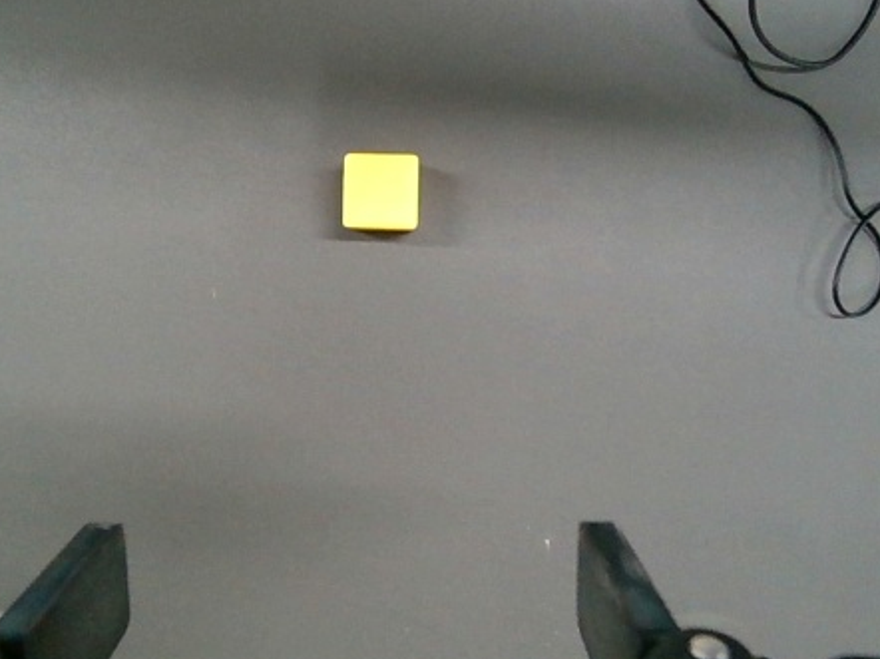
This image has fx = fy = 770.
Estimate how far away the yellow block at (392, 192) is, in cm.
51.7
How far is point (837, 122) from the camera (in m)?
0.556
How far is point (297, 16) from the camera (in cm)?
56.1
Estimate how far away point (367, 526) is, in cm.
57.1
